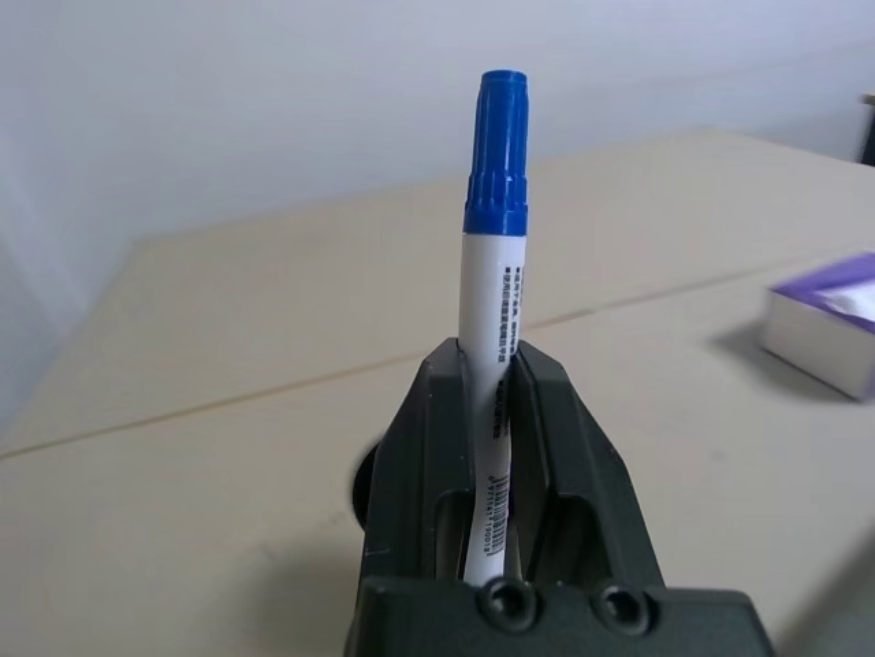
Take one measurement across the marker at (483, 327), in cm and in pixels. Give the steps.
Physical size ≈ 1.3 cm
Opposite edges: (459, 326), (518, 329)
Size in pixels = √((518 − 459)² + (329 − 326)²) = 59 px
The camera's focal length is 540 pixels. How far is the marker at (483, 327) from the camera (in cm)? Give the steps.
Distance = focal length × physical size ÷ size in pixels = 540 × 1.3 ÷ 59 = 11.9 cm
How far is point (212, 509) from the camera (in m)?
0.40
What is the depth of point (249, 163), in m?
0.94
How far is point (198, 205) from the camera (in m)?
0.95
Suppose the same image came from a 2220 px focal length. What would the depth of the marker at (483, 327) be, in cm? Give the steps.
Distance = focal length × physical size ÷ size in pixels = 2220 × 1.3 ÷ 59 = 48.9 cm
